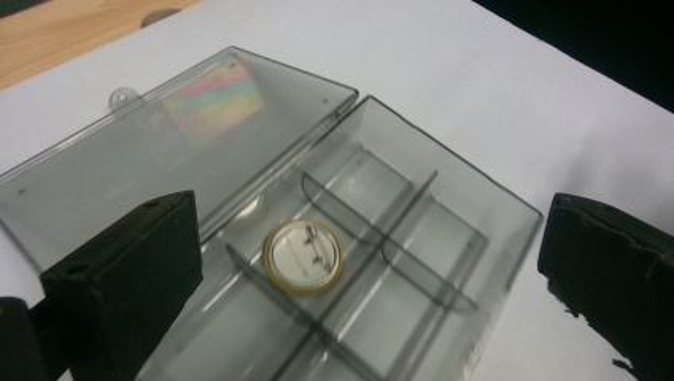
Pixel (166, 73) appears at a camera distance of 25.3 cm.
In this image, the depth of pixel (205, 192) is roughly 21.1 cm.
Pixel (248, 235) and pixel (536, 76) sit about 30.9 cm from each other.
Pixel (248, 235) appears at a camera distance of 18.9 cm.
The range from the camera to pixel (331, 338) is 18.0 cm.
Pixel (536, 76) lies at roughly 33.0 cm from the camera.
